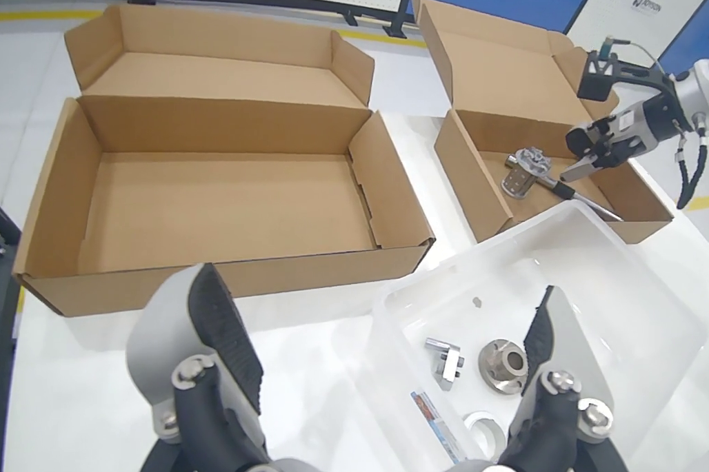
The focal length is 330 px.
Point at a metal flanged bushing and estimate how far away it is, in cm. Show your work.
Location: (503, 366)
Opposite edges: (503, 339), (503, 393)
Size in pixels = 393 - 339 = 54 px
Actual size: about 5.4 cm
Distance = focal length * actual size / size in pixels = 330 * 5.4 / 54 = 33.0 cm
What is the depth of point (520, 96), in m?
0.541
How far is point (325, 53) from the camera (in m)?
0.523
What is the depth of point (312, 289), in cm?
33.9
